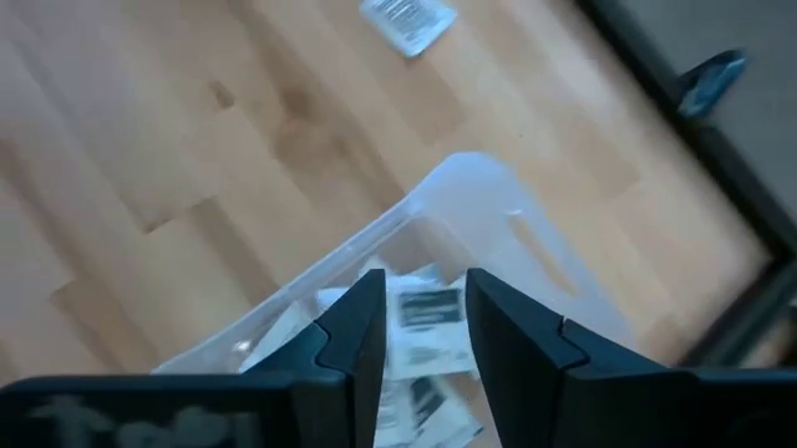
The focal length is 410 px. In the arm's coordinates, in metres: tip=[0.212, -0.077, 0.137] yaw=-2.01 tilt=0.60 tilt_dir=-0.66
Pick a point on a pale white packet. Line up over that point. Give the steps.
Pale white packet: at (411, 20)
Spot straight below the gripper: (377, 305)
Offset right in the image ≈ 0.022 m
Offset up in the image ≈ 0.206 m
Image right, in the arm's axes = (cos(yaw), sin(yaw)) = (cos(-2.01), sin(-2.01)) = (-0.425, -0.905)
Image up, in the arm's axes = (-sin(yaw), cos(yaw)) = (0.905, -0.425)
Move = offset right × image right + offset up × image up = 0.022 × (-0.425, -0.905) + 0.206 × (0.905, -0.425) = (0.177, -0.107) m
Goal = tip + move = (0.212, -0.077) + (0.177, -0.107) = (0.389, -0.184) m
Length of the move = √(0.177² + (-0.107)²) = 0.207 m
Lined up to begin with (within 0.02 m)? 0.207 ≥ 0.02, so no
